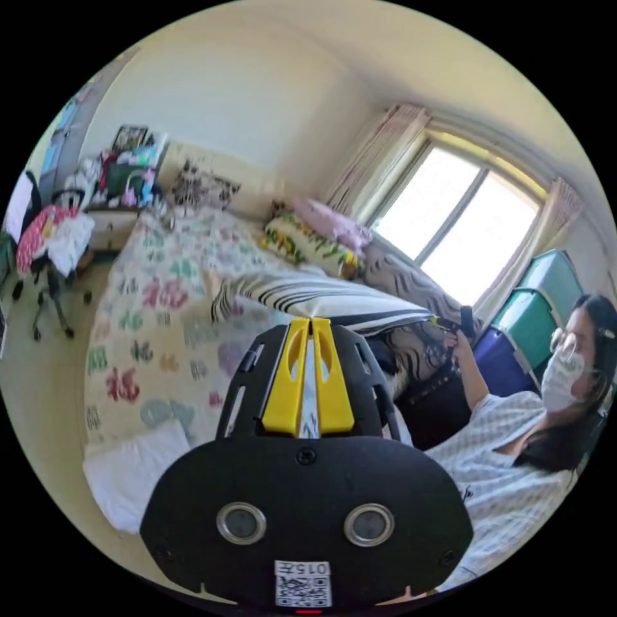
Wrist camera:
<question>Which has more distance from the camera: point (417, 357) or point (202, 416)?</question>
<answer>Point (417, 357) is farther.</answer>
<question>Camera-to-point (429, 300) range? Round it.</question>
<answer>It's 1.4 metres away.</answer>
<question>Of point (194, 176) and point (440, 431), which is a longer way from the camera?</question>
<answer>Point (194, 176) is more distant.</answer>
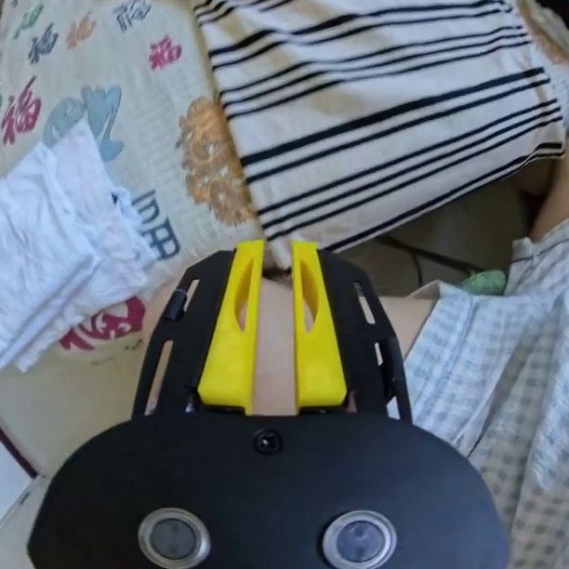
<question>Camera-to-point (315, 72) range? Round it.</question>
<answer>It's 0.3 metres away.</answer>
